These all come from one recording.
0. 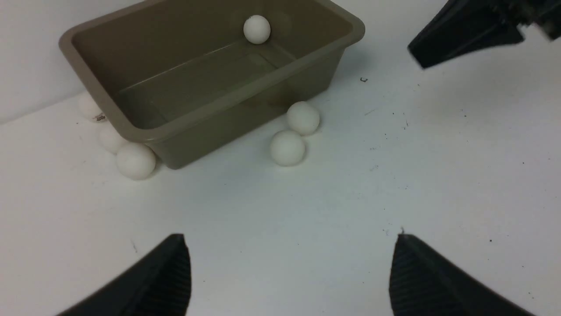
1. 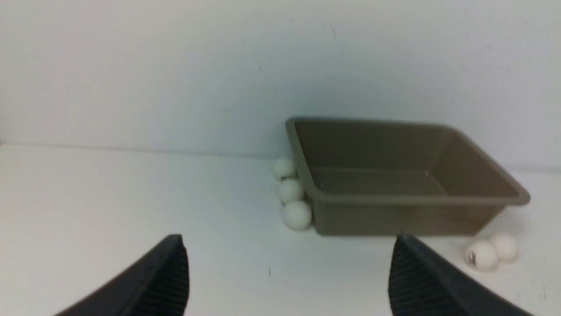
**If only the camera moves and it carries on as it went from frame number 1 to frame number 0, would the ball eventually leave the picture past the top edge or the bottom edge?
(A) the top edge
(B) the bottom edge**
(A)

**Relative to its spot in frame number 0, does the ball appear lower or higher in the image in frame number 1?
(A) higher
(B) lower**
(B)

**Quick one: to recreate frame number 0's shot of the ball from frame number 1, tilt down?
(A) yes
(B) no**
(A)

